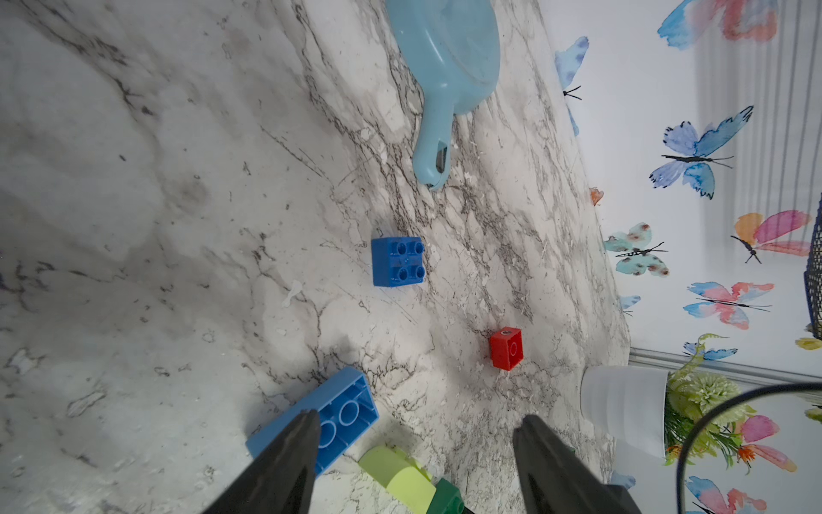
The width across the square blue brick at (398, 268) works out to 3.6 cm.
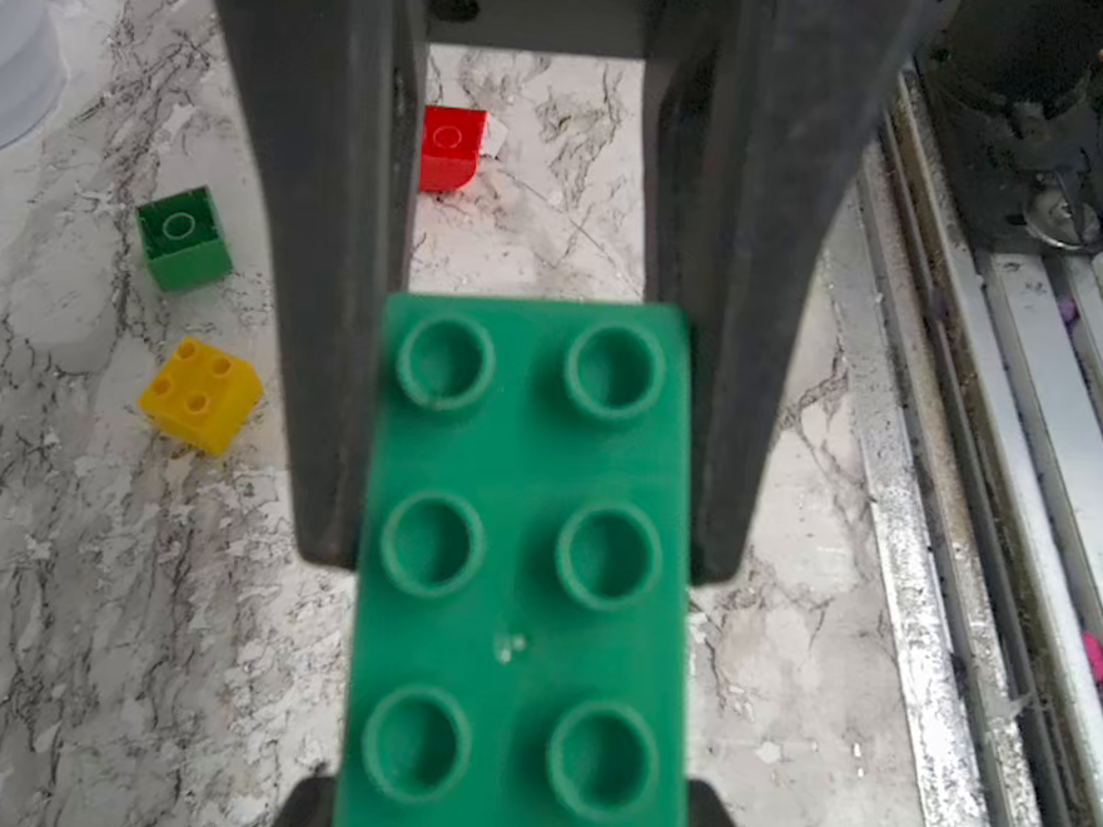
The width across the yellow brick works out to 3.5 cm.
